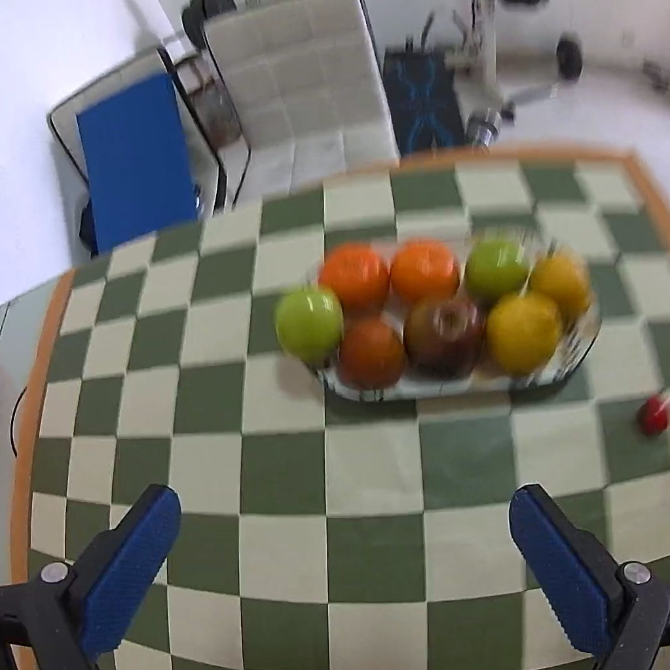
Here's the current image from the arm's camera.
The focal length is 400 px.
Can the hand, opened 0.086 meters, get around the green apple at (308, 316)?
Yes.
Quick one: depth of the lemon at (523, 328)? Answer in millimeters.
Roughly 277 millimeters.
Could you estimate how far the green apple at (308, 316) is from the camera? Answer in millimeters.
The depth is 310 millimeters.
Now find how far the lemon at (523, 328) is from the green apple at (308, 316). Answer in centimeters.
Approximately 16.4 centimeters.
